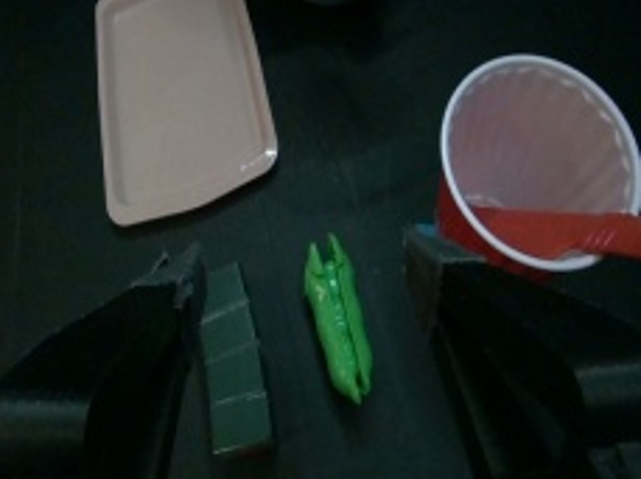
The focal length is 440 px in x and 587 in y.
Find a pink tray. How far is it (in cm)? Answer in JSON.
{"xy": [183, 82], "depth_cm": 42.1}
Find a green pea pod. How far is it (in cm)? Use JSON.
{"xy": [340, 323], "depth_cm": 29.8}
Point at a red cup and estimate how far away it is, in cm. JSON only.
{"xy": [541, 161], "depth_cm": 28.2}
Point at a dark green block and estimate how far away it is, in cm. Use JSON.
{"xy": [233, 362], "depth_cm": 28.3}
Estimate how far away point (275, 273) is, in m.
0.342
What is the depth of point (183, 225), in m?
0.365
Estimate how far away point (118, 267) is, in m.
0.355
